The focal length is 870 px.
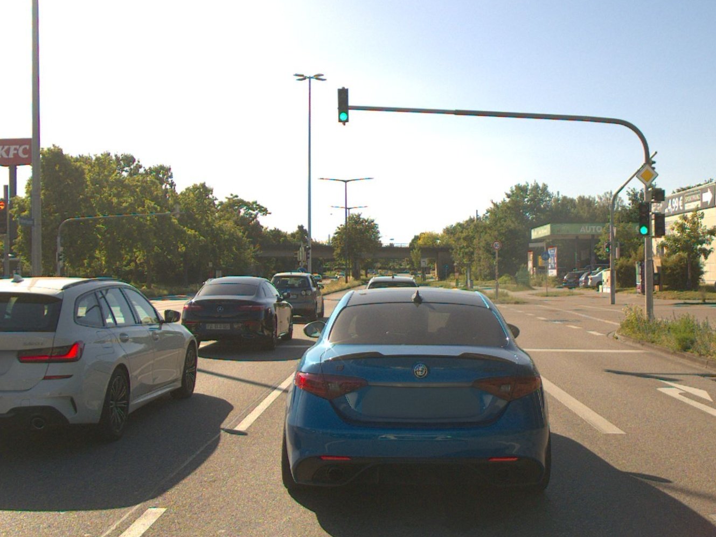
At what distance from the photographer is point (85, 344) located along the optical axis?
7.58 metres

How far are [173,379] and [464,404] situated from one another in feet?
18.2

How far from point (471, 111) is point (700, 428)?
14516 millimetres

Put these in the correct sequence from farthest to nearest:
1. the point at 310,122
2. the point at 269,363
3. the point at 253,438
the point at 310,122 → the point at 269,363 → the point at 253,438

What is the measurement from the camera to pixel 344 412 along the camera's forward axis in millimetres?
5332

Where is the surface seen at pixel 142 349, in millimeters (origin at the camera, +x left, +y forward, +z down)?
(2155, 8922, 777)

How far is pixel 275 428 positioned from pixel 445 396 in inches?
149

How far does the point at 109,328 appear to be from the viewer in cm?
823

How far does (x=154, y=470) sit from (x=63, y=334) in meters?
1.34

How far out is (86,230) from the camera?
69.8m

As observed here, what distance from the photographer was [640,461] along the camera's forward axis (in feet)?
23.4

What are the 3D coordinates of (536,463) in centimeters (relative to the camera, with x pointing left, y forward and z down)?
(-109, 525, 114)

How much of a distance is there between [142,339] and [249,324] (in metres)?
7.92

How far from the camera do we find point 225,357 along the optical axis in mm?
16410

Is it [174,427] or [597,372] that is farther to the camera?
[597,372]

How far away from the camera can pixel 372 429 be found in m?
5.33

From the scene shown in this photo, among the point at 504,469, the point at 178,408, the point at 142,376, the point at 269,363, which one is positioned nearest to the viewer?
the point at 504,469

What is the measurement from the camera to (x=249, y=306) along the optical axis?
1685cm

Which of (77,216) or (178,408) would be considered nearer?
(178,408)

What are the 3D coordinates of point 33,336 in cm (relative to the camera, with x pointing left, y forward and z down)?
(256, 710, 52)

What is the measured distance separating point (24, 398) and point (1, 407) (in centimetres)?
17

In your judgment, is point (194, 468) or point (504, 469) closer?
point (504, 469)

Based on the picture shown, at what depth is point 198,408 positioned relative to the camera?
402 inches
